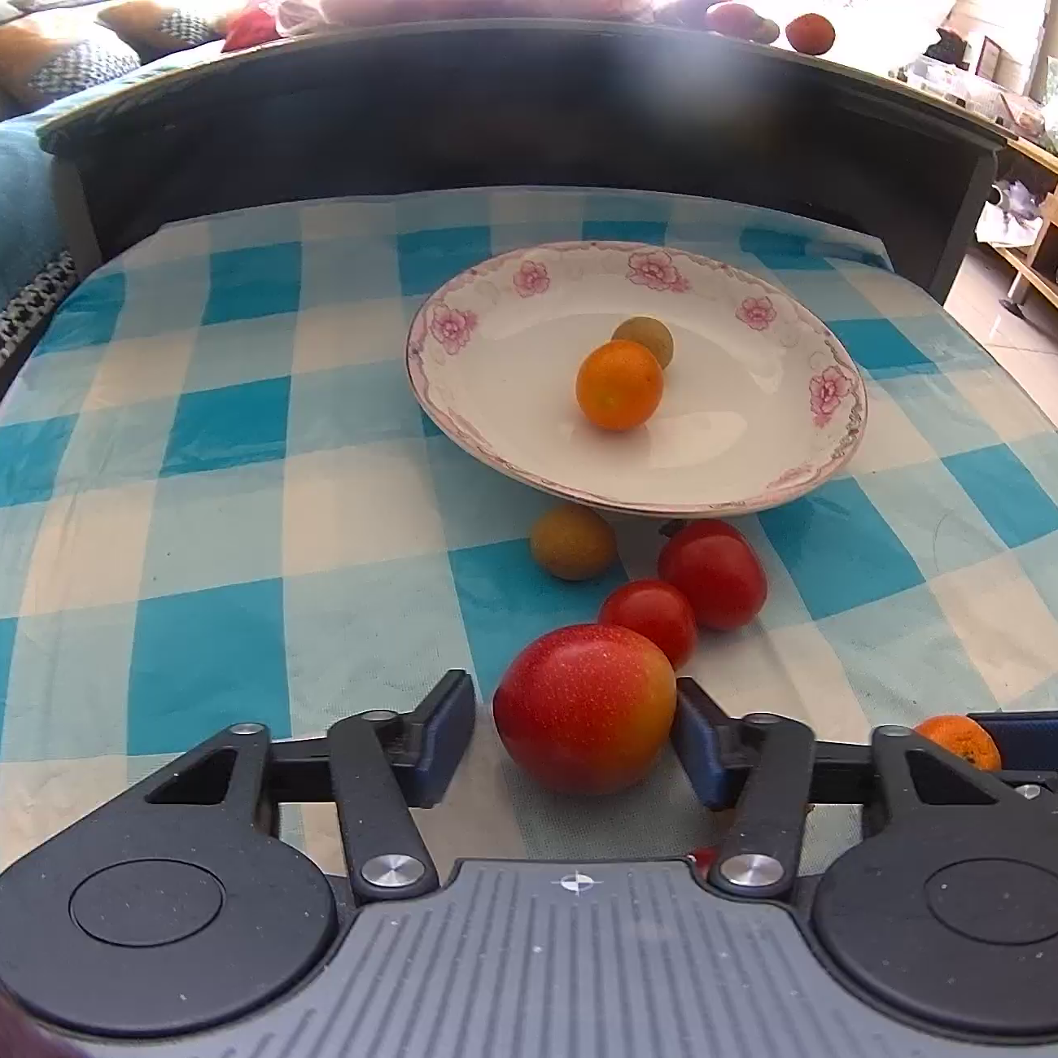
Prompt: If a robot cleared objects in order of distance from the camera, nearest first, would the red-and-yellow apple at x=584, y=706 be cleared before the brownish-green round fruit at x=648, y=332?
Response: Yes

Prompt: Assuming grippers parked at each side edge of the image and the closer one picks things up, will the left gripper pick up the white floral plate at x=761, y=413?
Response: No

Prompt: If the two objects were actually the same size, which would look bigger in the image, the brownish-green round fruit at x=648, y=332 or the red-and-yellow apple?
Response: The red-and-yellow apple

